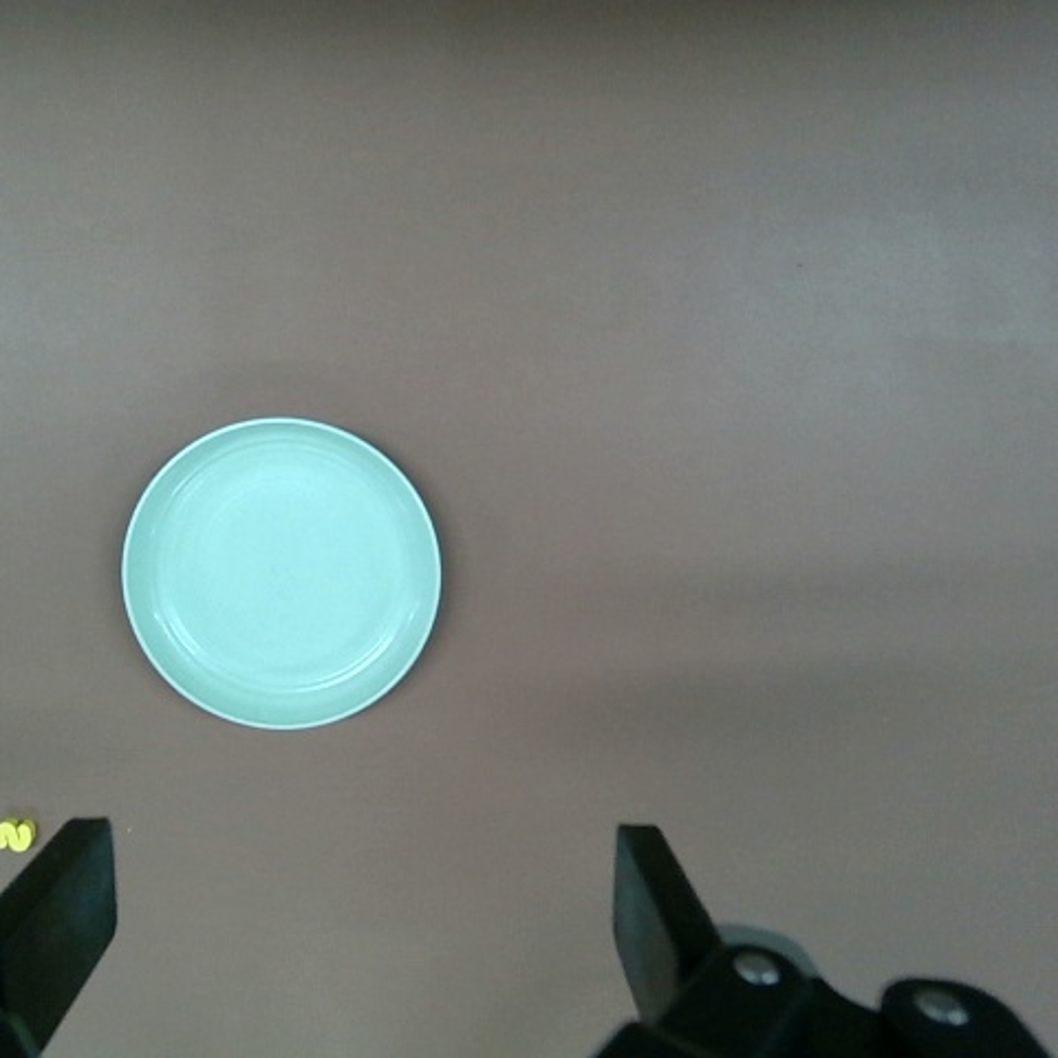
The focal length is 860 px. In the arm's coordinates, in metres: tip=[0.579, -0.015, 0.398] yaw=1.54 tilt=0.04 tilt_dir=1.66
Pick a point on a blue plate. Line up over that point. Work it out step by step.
Blue plate: pixel (283, 567)
Spot straight below the gripper: (384, 557)
Offset right in the image ≈ -0.065 m
Offset up in the image ≈ -0.006 m
Image right, in the arm's axes = (cos(yaw), sin(yaw)) = (cos(1.54), sin(1.54)) = (0.031, 1.000)
Image up, in the arm's axes = (-sin(yaw), cos(yaw)) = (-1.000, 0.031)
Move = offset right * image right + offset up * image up = -0.065 * (0.031, 1.000) + (-0.006) * (-1.000, 0.031) = (0.004, -0.065) m
New position = tip + move = (0.579, -0.015) + (0.004, -0.065) = (0.583, -0.080) m
Length of the move = sqrt(0.004^2 + (-0.065)^2) = 0.065 m
Lined up before the move (within 0.02 m)? 0.065 >= 0.02, so no
